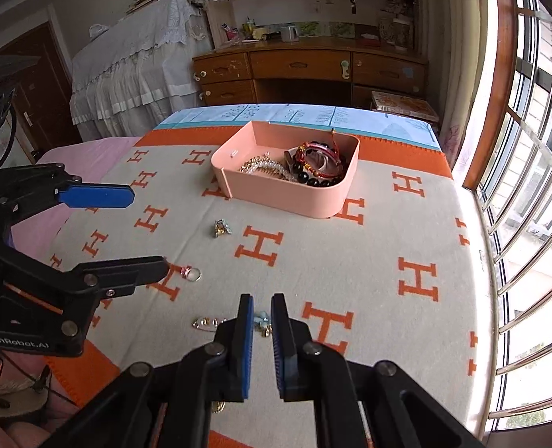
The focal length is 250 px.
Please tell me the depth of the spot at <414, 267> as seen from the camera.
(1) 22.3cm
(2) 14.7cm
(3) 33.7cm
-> (1) 22.3cm
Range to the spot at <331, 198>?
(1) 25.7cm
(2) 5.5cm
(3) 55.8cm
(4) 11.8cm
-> (1) 25.7cm
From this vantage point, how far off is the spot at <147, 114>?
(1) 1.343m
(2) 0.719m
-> (1) 1.343m
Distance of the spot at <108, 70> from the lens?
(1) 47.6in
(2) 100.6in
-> (1) 47.6in
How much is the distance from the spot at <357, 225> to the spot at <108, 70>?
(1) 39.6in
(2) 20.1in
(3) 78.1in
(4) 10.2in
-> (3) 78.1in
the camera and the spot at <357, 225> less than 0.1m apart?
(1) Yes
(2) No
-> (2) No
